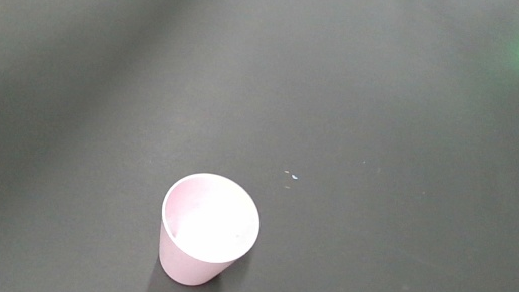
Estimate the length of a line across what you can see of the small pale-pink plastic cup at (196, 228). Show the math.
Physical size ≈ 7.4 cm
Edge pixels: (160, 225), (258, 234)
Apparent size = √((258 − 160)² + (234 − 225)²) = 98 px
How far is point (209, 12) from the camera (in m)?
0.585
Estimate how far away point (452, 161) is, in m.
0.549
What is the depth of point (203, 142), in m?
0.440
